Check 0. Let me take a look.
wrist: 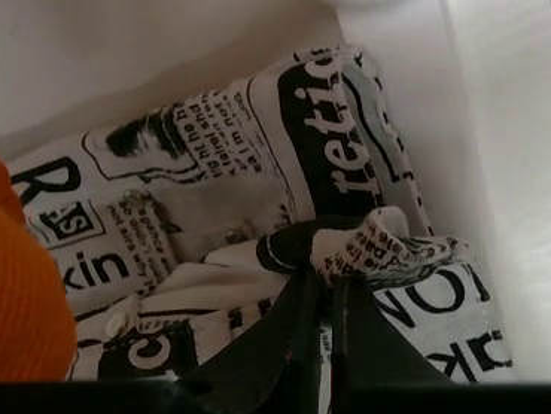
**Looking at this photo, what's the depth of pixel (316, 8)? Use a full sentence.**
Relative to the camera, pixel (316, 8) sits at a depth of 183 mm.

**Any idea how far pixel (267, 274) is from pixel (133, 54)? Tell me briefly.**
Straight-line distance, pixel (267, 274) to pixel (133, 54): 94 mm.

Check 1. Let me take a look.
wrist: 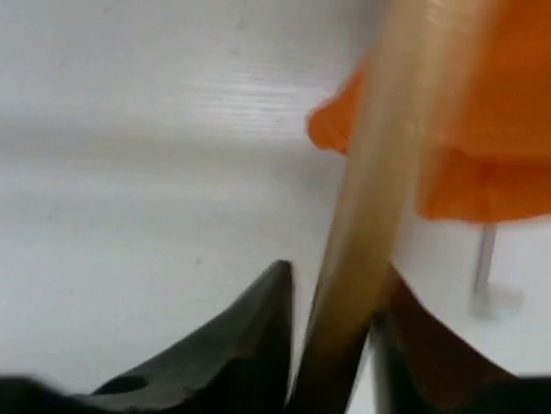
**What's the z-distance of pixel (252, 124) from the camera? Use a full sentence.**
In this image, the depth of pixel (252, 124) is roughly 433 mm.

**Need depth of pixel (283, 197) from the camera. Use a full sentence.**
Pixel (283, 197) is at a depth of 433 mm.

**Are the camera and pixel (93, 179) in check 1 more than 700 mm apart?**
nope

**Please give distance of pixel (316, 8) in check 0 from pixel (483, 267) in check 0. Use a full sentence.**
Taking depth into account, pixel (316, 8) in check 0 and pixel (483, 267) in check 0 are 100 mm apart.

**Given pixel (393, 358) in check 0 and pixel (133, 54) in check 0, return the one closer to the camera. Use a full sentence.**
For pixel (393, 358) in check 0 versus pixel (133, 54) in check 0, closer to the camera is pixel (393, 358) in check 0.

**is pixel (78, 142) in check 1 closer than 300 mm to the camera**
nope

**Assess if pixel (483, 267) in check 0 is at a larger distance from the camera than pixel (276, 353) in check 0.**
yep

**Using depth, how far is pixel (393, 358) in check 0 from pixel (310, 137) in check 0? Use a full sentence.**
The real-world distance between pixel (393, 358) in check 0 and pixel (310, 137) in check 0 is approximately 93 mm.

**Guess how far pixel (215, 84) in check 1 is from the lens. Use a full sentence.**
Measured from the camera, pixel (215, 84) in check 1 is 433 mm away.

